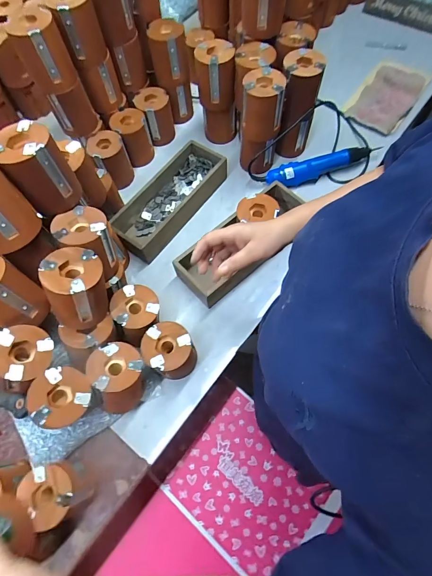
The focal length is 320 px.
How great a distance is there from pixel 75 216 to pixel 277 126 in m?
0.434

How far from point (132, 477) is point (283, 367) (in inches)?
16.17

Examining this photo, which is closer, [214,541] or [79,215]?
[79,215]

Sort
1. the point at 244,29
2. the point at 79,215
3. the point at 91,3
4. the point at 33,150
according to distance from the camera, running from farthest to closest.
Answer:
the point at 244,29
the point at 91,3
the point at 79,215
the point at 33,150

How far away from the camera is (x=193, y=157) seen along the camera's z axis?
752 millimetres

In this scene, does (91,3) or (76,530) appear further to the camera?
(91,3)

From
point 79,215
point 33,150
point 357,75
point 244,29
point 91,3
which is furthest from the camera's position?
point 357,75

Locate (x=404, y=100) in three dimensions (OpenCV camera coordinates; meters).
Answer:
(0.497, -0.494, 0.853)

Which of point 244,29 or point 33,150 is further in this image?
point 244,29

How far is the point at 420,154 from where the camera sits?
0.263 meters

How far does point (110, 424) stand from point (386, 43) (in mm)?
1271

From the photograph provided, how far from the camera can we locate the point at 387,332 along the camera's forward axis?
20.1cm

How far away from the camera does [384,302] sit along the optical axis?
0.685ft

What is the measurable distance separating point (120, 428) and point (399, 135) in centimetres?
93.2

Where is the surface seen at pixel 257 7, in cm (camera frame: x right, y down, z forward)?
(7.9, -53.7, 62.1)

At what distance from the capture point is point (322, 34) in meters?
1.010

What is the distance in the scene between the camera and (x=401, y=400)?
0.182m

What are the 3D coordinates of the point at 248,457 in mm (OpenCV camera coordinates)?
(77, 395, 756)

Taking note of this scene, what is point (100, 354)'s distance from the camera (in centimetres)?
48.5

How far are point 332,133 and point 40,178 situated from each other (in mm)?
719

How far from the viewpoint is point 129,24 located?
648 millimetres

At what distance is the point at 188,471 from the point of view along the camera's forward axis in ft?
2.445

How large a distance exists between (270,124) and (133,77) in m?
0.343
